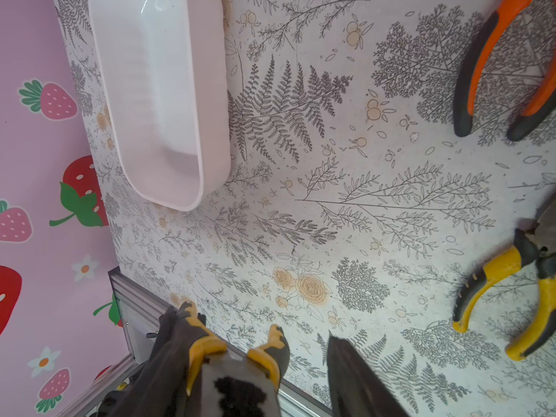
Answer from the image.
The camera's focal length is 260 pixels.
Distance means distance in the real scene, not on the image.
Prompt: how far away is point x=533, y=153 from point x=487, y=234
Response: 0.062 m.

Prompt: Going by depth from the camera, is point x=338, y=312 the nearer one relative to point x=9, y=47? (yes/no)
Response: Yes.

Prompt: Point x=76, y=131 — depth?
Response: 0.538 m.

Prompt: What distance separates point x=9, y=47 from point x=244, y=275?
Response: 0.557 m.

Prompt: Depth of point x=533, y=153 from the viewer?
Response: 0.198 m.

Prompt: Can you estimate how far point x=338, y=312 is from point x=369, y=71?
Response: 0.242 m.

